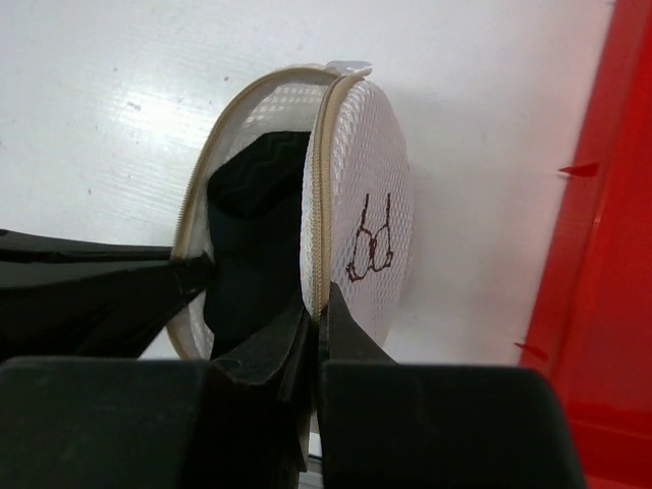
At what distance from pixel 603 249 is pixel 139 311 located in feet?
0.87

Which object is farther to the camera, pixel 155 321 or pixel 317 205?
pixel 155 321

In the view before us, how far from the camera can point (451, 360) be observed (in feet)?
1.07

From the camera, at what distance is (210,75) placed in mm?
305

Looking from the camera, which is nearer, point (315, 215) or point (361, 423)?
point (361, 423)

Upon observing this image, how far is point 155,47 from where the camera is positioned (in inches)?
11.90

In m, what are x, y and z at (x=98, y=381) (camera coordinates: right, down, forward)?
(-0.019, 0.009, 0.029)

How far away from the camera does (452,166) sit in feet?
1.03

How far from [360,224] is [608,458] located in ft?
0.89

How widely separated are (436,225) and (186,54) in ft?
0.81

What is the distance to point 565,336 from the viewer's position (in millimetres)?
251

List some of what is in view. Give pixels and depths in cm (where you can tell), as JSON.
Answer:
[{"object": "red wall", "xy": [611, 255]}, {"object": "black bra", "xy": [250, 234], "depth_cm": 17.7}, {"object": "laundry bag", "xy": [362, 234], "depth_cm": 16.8}]

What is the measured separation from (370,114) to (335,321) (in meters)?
0.10

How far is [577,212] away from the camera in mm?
281

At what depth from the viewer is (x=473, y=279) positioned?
12.64 inches

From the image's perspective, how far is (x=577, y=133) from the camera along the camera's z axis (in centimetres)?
31.3

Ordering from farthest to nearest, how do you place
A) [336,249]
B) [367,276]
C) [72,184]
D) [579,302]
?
1. [72,184]
2. [579,302]
3. [367,276]
4. [336,249]

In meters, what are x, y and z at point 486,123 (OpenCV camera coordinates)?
(0.118, -0.110, 0.312)
